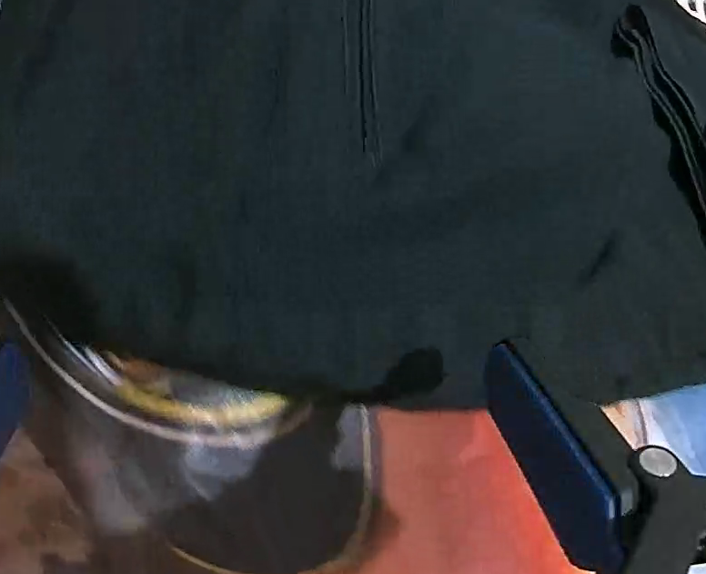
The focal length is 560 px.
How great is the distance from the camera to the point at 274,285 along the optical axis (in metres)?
0.14

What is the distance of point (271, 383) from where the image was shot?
5.66 inches

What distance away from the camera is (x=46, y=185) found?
0.12 meters

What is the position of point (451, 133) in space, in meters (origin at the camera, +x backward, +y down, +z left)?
(-0.179, -0.049, -0.034)

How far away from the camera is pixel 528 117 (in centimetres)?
19.8

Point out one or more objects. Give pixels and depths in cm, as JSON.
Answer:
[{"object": "pants", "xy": [346, 109], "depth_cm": 16.1}]

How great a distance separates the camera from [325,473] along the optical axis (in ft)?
0.48

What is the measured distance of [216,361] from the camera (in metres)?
0.14

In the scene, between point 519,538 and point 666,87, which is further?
point 666,87

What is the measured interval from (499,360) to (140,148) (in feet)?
0.33

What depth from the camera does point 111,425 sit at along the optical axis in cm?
13.8

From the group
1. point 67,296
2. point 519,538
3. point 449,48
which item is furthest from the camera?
point 449,48

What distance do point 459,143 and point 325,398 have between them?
9.2 centimetres

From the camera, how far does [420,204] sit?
0.16 meters

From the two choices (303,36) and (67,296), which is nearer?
(67,296)

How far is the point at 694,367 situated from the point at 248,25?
0.19 metres

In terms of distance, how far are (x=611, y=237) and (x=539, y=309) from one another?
0.159 feet

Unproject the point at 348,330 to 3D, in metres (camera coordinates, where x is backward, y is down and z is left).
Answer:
(-0.148, 0.011, 0.001)
